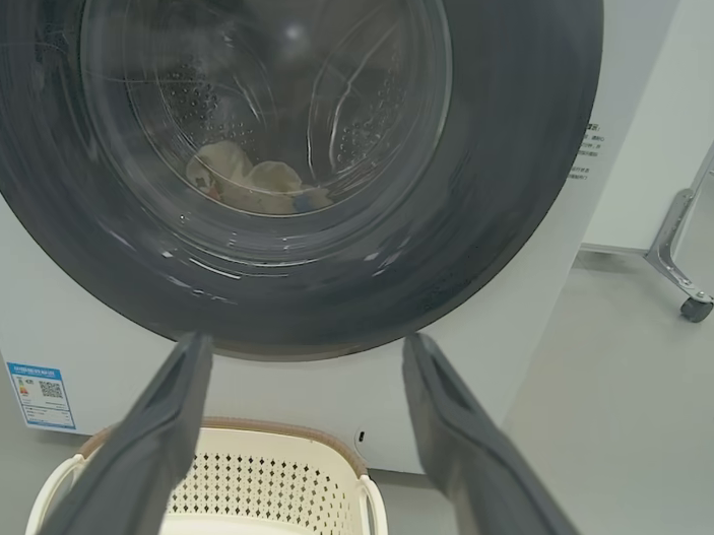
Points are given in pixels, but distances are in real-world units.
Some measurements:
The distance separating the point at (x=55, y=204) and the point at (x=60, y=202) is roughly 5 millimetres.
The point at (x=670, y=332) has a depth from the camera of 1097 millimetres.
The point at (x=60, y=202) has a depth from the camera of 406 millimetres.
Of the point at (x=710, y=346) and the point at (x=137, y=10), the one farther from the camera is the point at (x=710, y=346).
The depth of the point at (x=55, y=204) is 405 millimetres.
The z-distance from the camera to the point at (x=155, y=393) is 82 millimetres.
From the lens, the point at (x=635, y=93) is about 404 millimetres away.
